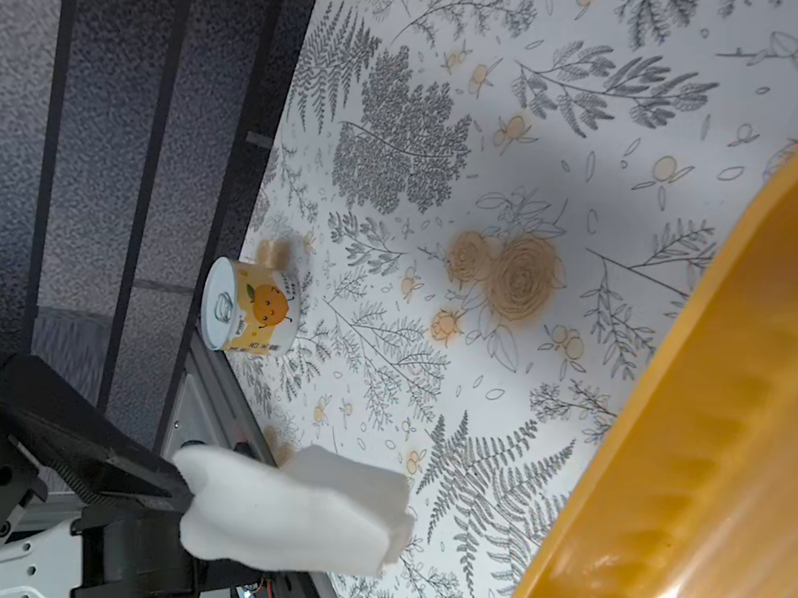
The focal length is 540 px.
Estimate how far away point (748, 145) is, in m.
0.201
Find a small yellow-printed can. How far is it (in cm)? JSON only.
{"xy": [251, 317], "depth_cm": 44.6}
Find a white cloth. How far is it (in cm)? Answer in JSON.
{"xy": [315, 514], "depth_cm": 15.5}
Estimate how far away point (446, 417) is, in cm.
31.8
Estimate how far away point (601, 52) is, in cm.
25.3
